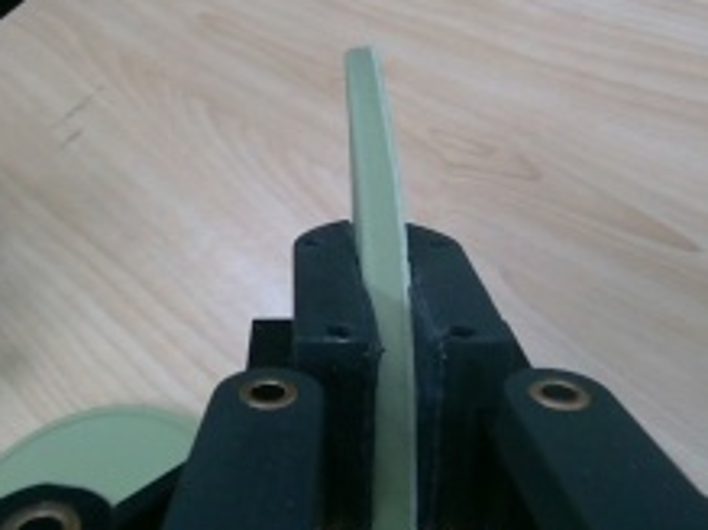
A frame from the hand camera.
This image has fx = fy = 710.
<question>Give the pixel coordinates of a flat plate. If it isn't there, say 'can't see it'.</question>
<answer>(95, 450)</answer>
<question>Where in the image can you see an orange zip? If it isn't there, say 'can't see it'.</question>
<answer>can't see it</answer>
